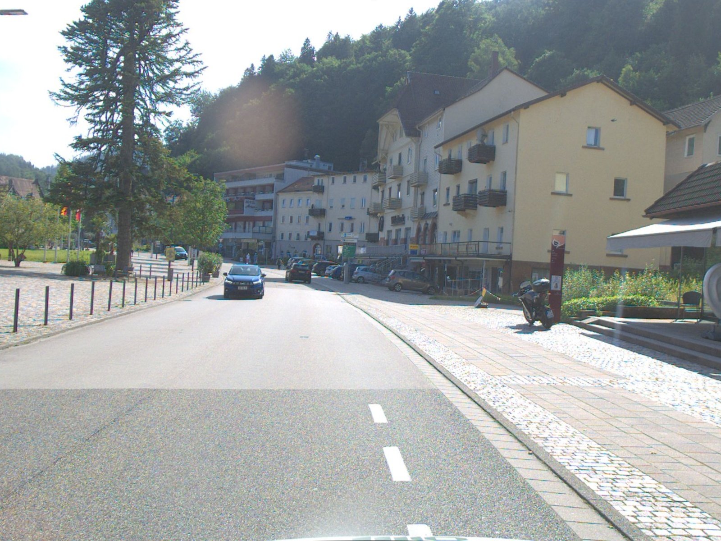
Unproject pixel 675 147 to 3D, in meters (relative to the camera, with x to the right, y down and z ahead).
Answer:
(25.28, -9.39, 57.97)

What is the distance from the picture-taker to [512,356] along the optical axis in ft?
44.2

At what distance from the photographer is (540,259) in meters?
49.2

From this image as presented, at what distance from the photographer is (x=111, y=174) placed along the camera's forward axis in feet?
143

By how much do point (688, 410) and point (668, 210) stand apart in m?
13.8

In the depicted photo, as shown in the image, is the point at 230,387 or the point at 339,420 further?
the point at 230,387

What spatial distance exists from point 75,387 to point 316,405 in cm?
331

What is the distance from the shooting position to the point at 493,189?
2071 inches

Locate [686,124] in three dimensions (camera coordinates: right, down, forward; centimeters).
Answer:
(2578, -1105, 5718)

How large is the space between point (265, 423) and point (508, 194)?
146 feet

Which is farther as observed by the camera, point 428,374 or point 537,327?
point 537,327

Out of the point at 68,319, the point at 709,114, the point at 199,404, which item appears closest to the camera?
the point at 199,404

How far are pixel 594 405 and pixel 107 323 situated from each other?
45.5 feet

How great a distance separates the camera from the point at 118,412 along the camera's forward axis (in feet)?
25.6

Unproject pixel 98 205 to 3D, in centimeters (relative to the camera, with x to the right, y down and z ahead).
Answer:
(-1458, -342, 4062)

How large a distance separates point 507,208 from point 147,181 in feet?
77.7

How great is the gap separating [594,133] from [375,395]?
150ft

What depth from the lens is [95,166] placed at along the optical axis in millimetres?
42541

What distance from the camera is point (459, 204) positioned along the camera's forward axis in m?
56.5

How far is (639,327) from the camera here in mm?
17457

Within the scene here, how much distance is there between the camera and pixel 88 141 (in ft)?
137

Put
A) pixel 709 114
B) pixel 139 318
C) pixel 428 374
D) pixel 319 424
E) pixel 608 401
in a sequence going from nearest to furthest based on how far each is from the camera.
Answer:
pixel 319 424 < pixel 608 401 < pixel 428 374 < pixel 139 318 < pixel 709 114

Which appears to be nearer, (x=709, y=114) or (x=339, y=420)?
(x=339, y=420)
